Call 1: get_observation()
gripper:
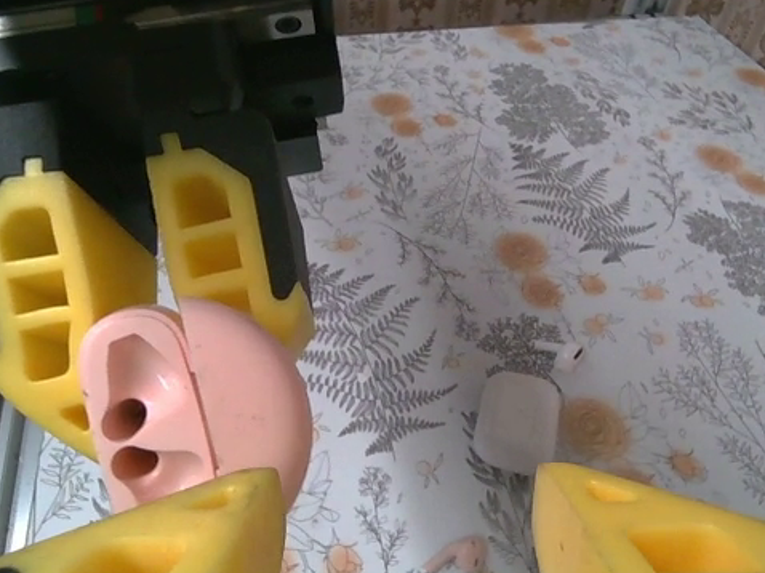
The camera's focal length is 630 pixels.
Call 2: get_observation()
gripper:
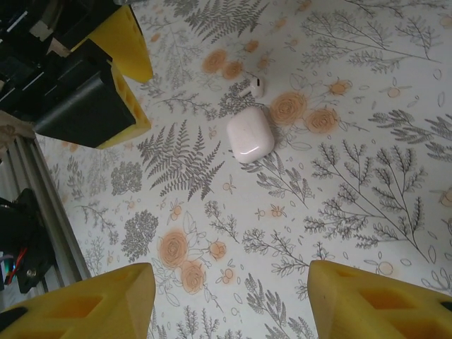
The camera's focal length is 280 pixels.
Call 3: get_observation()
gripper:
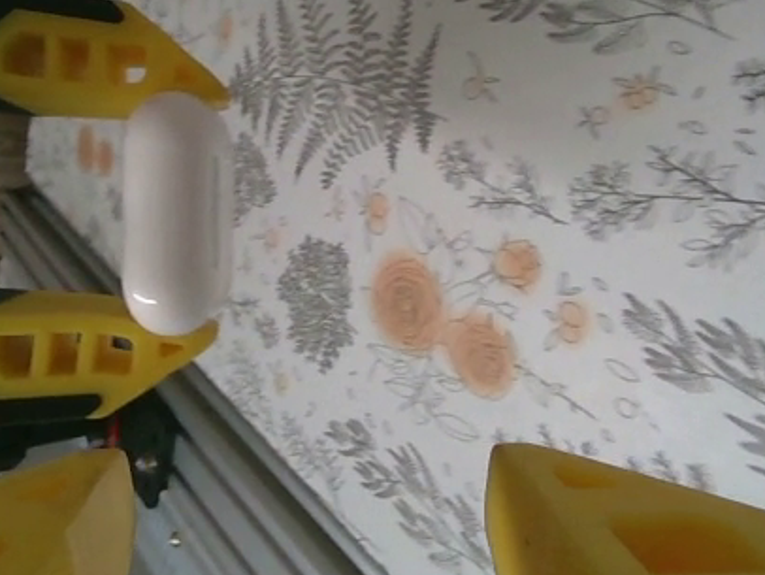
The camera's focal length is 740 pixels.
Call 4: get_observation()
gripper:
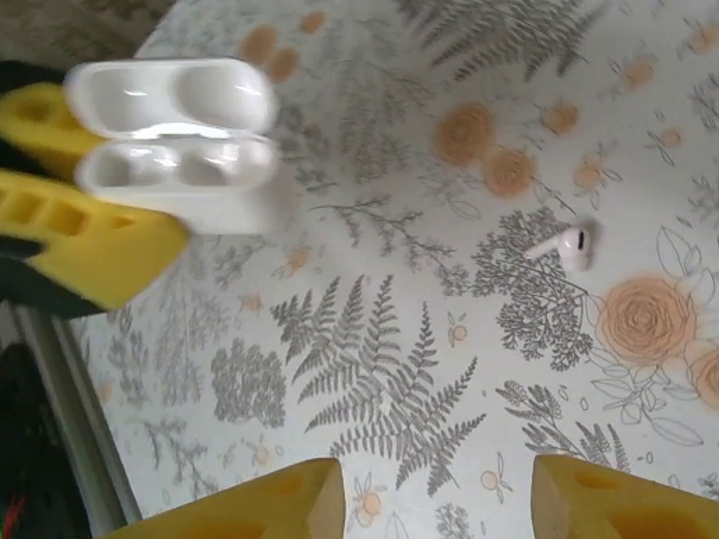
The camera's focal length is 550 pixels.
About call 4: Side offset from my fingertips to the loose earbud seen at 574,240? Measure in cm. 6.7 centimeters right
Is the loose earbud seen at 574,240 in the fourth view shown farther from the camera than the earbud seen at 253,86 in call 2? no
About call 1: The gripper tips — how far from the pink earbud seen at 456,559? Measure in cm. 24.9 centimeters
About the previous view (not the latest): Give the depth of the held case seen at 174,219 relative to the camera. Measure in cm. 17.0 centimeters
